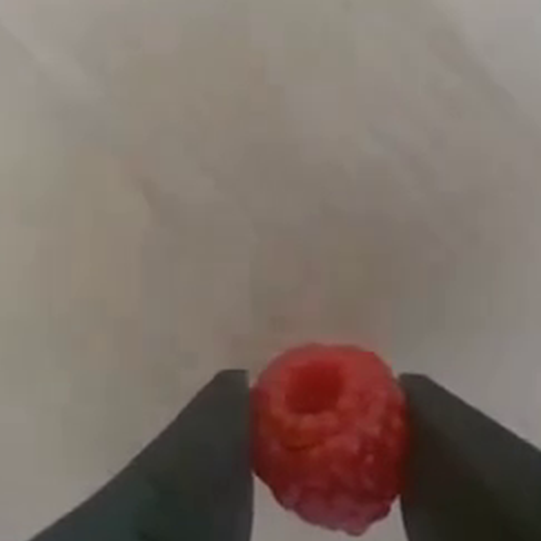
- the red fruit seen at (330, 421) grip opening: 0.019 m.
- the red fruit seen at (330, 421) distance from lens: 0.090 m.
